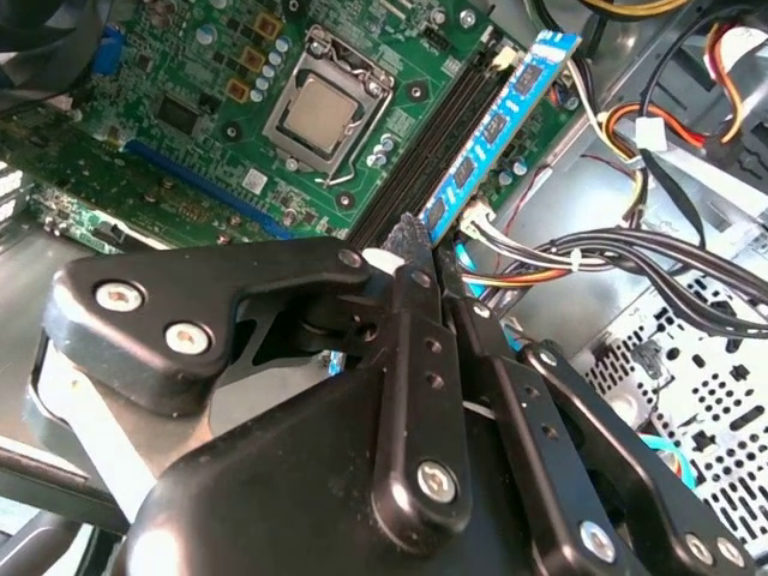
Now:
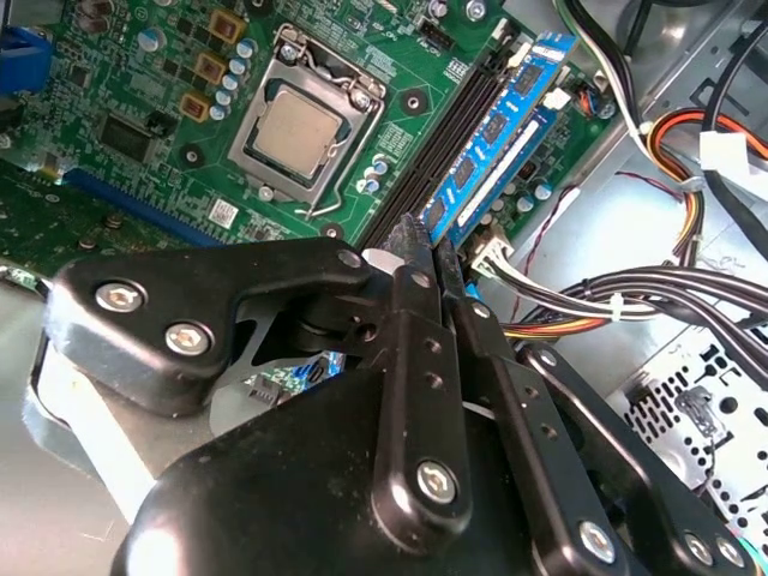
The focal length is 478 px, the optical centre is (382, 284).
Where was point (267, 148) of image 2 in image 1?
[295, 126]
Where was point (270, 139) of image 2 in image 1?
[298, 119]
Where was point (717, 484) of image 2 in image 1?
[660, 417]
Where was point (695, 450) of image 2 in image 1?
[645, 392]
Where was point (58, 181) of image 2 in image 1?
[120, 149]
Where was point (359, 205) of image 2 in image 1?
[368, 177]
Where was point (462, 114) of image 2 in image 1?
[455, 102]
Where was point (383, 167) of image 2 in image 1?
[390, 144]
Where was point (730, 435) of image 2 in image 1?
[672, 377]
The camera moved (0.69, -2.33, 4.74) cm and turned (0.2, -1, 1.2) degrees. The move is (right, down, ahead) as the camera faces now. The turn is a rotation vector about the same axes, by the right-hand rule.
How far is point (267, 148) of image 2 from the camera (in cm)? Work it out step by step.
Match in image 1: (295, 126)
Lens distortion: small
Corrected for the turn = (295, 126) rotated by (-0.2, 1, -1.2) degrees = (300, 130)
Shift in x = 300 − 267 = 33 px
Pixels from centre = 300 − 382 = -82 px
Depth = (focal length × move right − pixels from centre × move ahead) ÷ shift = (478 × 0.69 − (-82) × 4.74) ÷ 33 = (329.82 − (-388.68)) ÷ 33 = 718.5 ÷ 33 = 21.8 cm
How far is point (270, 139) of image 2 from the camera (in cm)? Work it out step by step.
Match in image 1: (298, 119)
Lens distortion: small
Corrected for the turn = (298, 119) rotated by (-0.2, 1, -1.2) degrees = (303, 123)
Shift in x = 303 − 270 = 33 px
Pixels from centre = 303 − 382 = -79 px
Depth = (focal length × move right − pixels from centre × move ahead) ÷ shift = (478 × 0.69 − (-79) × 4.74) ÷ 33 = (329.82 − (-374.46)) ÷ 33 = 704.28 ÷ 33 = 21.3 cm
